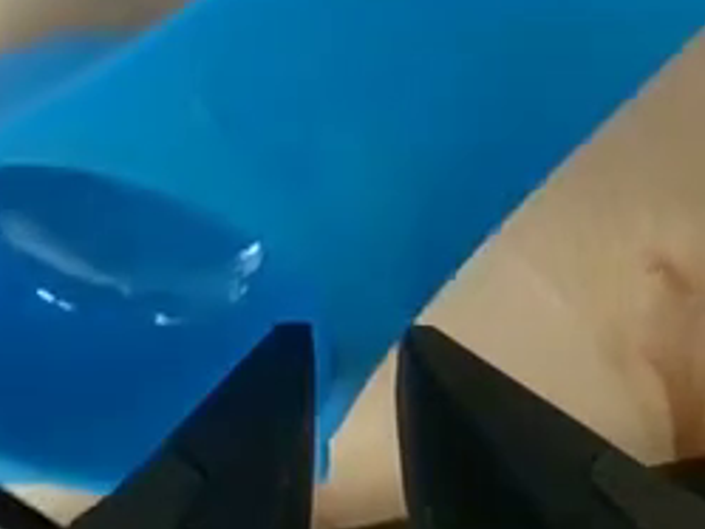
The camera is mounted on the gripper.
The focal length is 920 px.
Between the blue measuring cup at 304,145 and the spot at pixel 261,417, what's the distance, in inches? 1.2 in
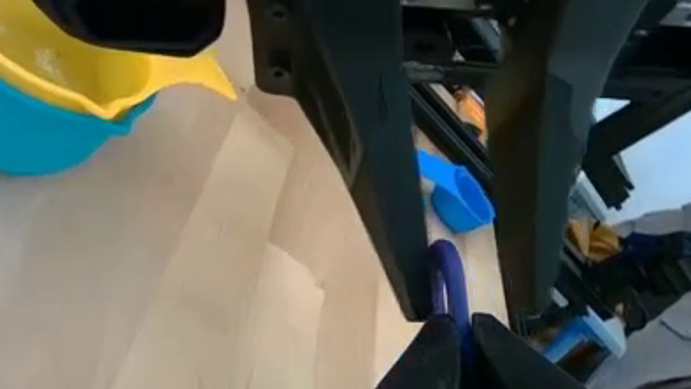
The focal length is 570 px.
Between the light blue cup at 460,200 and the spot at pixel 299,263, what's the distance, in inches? 8.8 in
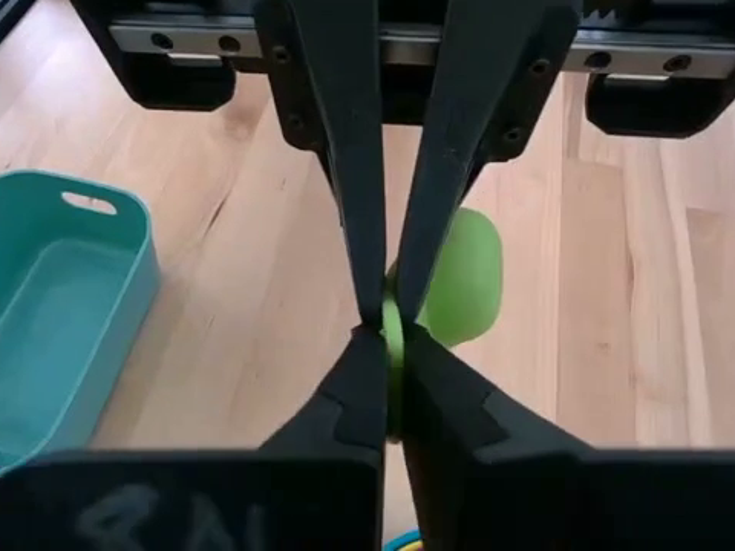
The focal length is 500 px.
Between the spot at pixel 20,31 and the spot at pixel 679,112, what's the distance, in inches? 19.1 in
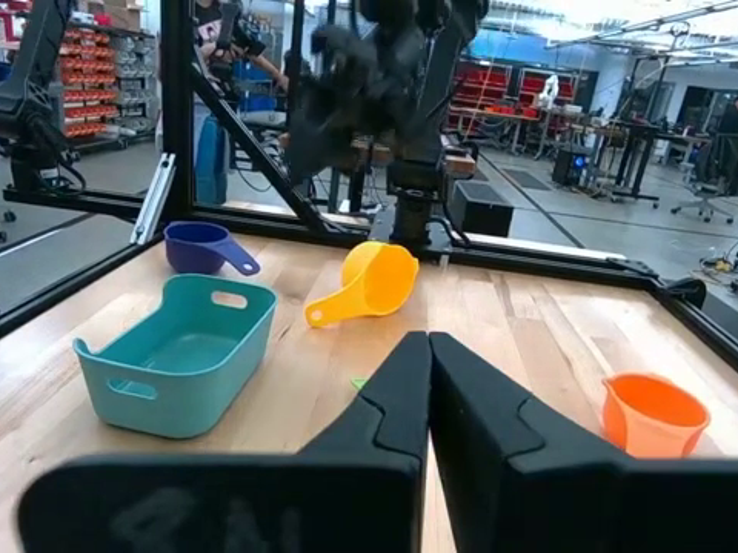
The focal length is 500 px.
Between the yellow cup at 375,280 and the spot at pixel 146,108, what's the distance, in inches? 220.4 in
